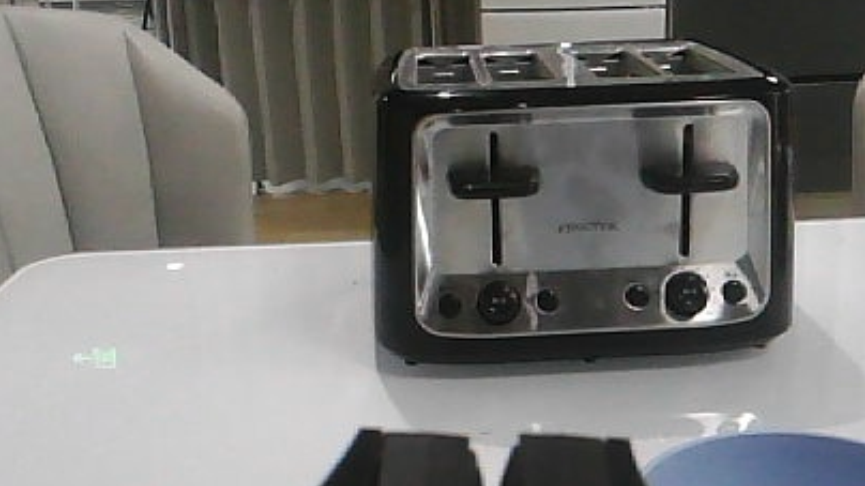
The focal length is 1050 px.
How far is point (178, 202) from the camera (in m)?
1.676
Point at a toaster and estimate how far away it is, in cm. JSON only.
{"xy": [583, 200], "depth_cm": 62.5}
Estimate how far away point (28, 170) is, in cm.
153.1
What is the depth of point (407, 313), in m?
0.640
